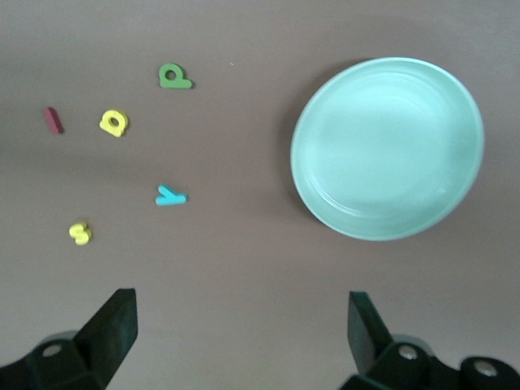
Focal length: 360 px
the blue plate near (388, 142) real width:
20 cm
